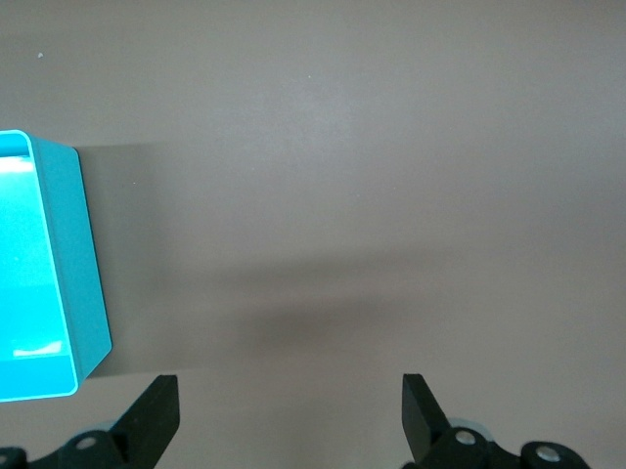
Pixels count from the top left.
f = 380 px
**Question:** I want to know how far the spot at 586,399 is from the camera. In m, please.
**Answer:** Somewhere near 0.590 m.

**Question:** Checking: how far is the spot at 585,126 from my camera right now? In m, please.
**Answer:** The camera is 0.524 m from the spot at 585,126.

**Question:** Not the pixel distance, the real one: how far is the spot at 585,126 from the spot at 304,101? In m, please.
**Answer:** 0.393 m or so.

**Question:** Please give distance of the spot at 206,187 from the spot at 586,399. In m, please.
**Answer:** About 0.665 m, straight-line.

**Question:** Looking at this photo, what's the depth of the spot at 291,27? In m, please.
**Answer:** That's 0.499 m.

